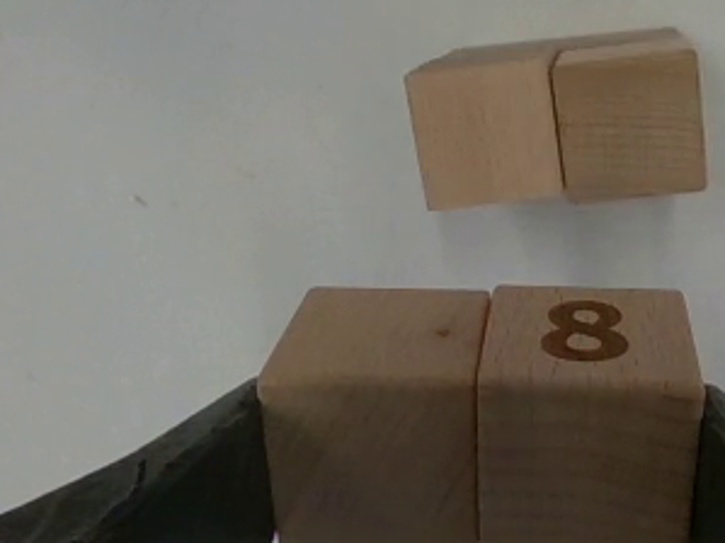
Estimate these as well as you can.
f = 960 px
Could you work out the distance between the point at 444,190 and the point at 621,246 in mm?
78 mm.

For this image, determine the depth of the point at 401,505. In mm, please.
136 mm.

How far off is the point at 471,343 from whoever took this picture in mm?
135 mm.

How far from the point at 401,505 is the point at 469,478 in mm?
11 mm.

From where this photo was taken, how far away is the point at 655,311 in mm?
137 mm.

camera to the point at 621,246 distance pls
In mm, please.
259 mm.

